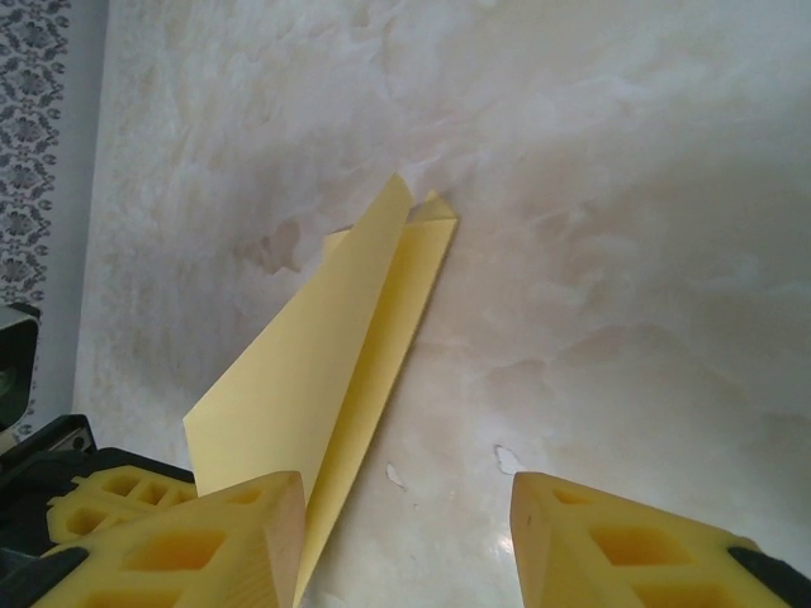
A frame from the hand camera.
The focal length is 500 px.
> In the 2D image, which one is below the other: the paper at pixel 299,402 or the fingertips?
the fingertips
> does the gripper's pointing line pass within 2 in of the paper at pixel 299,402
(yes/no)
yes
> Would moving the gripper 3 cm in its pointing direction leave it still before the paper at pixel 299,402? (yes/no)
yes
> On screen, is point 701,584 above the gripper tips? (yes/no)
no
